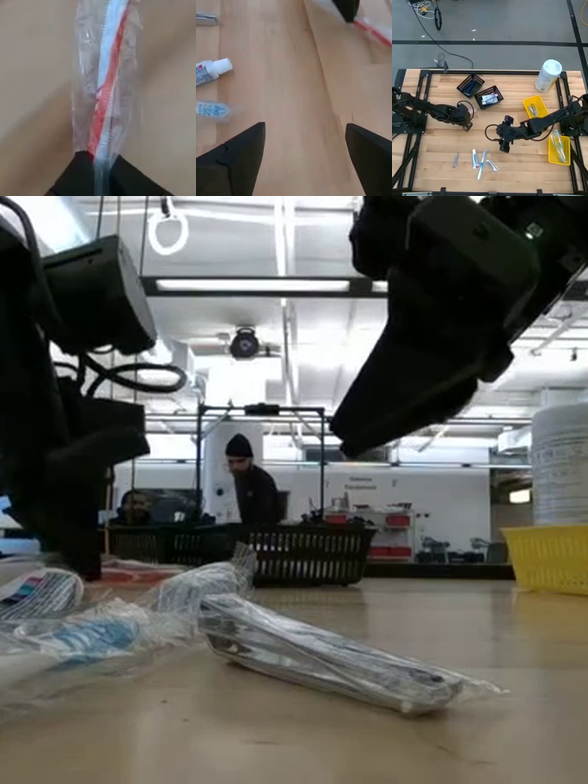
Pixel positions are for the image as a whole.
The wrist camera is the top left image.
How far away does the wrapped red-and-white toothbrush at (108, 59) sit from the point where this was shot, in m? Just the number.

0.119

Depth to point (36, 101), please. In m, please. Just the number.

0.116

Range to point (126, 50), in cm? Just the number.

12.3

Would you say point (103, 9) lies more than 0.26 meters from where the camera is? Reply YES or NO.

NO.

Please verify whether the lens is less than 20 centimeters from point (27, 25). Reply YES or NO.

YES.

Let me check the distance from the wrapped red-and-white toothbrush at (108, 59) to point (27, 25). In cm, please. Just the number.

3.5

